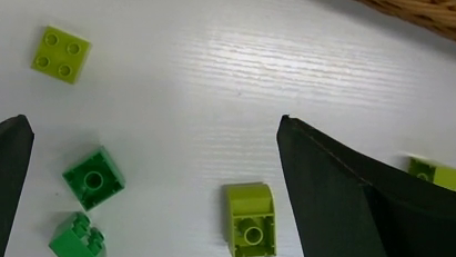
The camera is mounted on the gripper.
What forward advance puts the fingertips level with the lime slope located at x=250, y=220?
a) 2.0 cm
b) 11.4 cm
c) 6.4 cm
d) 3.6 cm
d
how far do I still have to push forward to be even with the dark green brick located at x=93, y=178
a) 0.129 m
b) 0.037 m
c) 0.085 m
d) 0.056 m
d
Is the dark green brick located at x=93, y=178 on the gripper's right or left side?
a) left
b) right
a
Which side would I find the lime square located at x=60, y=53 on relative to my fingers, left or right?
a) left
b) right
a
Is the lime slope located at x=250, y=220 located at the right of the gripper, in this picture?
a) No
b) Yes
b
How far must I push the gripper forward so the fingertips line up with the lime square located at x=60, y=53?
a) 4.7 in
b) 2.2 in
a
